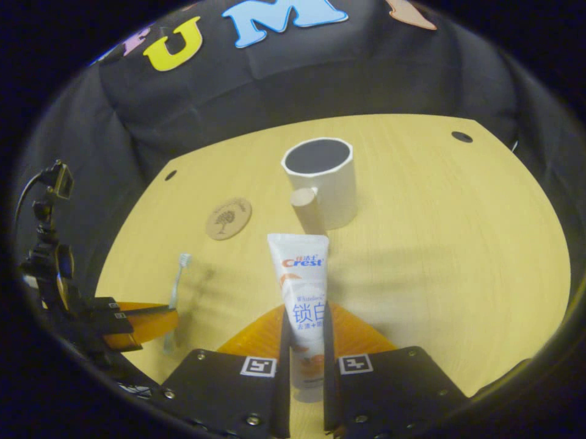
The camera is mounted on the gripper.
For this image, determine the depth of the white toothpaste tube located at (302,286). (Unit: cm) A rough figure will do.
12
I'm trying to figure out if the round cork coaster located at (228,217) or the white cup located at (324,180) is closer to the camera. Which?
white cup
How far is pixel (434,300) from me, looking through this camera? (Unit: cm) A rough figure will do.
15
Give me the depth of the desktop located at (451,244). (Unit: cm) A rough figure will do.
18
